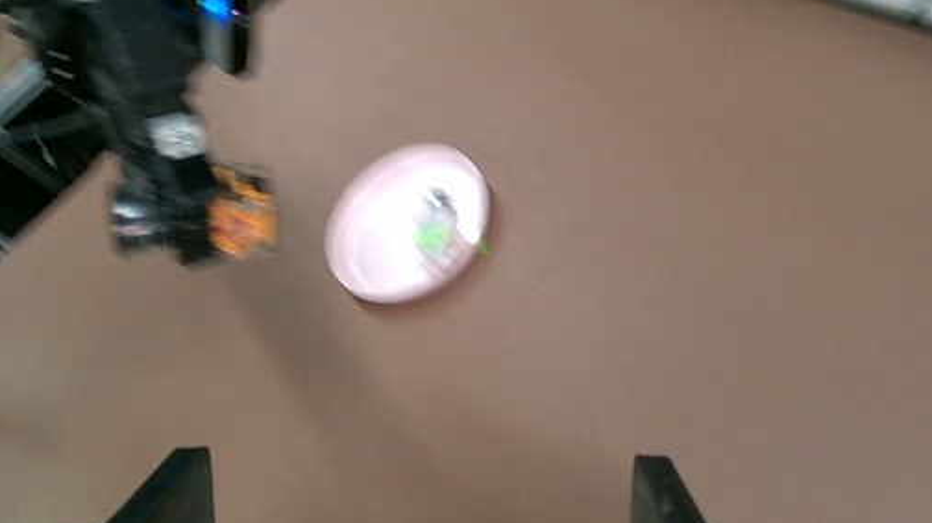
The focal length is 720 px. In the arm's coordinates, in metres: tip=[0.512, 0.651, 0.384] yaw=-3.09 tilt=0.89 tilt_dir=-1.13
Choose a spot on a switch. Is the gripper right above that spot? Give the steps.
Switch: at (232, 215)
Where the gripper would land: below the image
Error right in the image ≈ -0.153 m
Error up in the image ≈ 0.175 m
Image right, in the arm's axes = (cos(yaw), sin(yaw)) = (cos(-3.09), sin(-3.09)) = (-0.999, -0.052)
Image up, in the arm's axes = (-sin(yaw), cos(yaw)) = (0.052, -0.999)
Move = error right × image right + error up × image up = -0.153 × (-0.999, -0.052) + 0.175 × (0.052, -0.999) = (0.162, -0.167) m
Goal = tip + move = (0.512, 0.651) + (0.162, -0.167) = (0.674, 0.484) m
Distance to move = √(0.162² + (-0.167)²) = 0.233 m
Lined up (within 0.02 m)? 0.233 ≥ 0.02, so no
